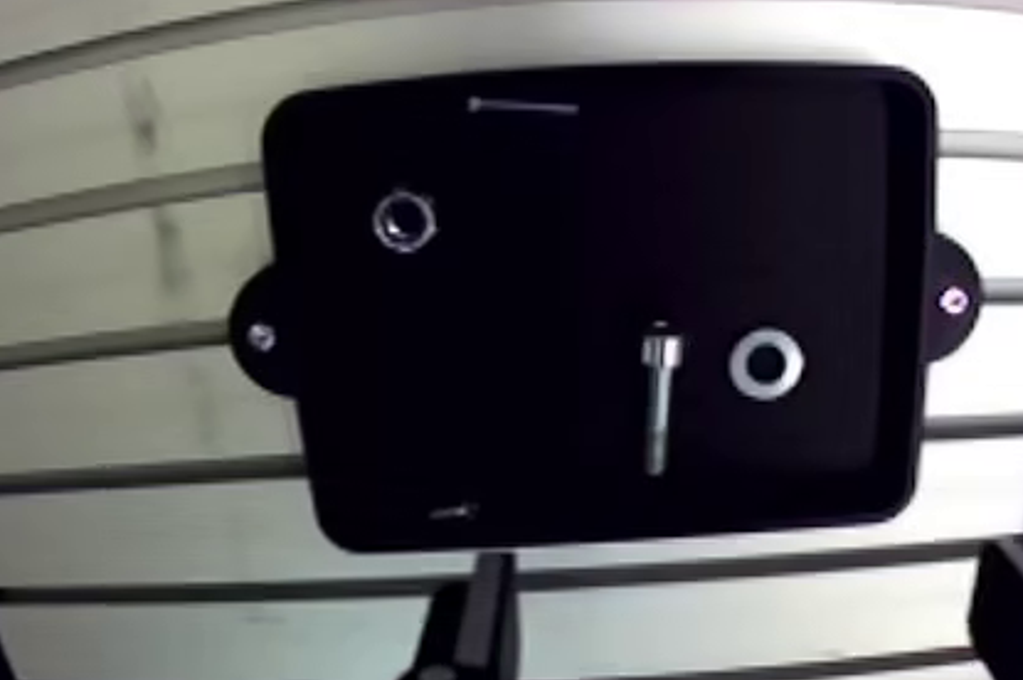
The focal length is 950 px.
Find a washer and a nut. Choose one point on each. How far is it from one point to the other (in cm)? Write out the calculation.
Washer: at (762, 365), depth ≈ 29.9 cm
Nut: at (403, 222), depth ≈ 27.3 cm
Offset in the image plane ≈ 11.8 cm
Depth offset = 29.9 − 27.3 = 2.6 cm
Straight-line distance = √(offset in the image plane² + depth offset²) = √(11.8² + 2.6²) = 12.1 cm
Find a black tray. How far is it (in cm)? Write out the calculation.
Position in the image: (531, 289)
Edge pixels: (580, 68), (628, 541)
Apparent size = √((628 − 580)² + (541 − 68)²) = 475 px
Physical size ≈ 15.1 cm
Distance = focal length × physical size / apparent size = 950 × 15.1 / 475 = 30.2 cm
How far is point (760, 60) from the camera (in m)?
0.256
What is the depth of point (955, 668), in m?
0.370
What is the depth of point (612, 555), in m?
0.333
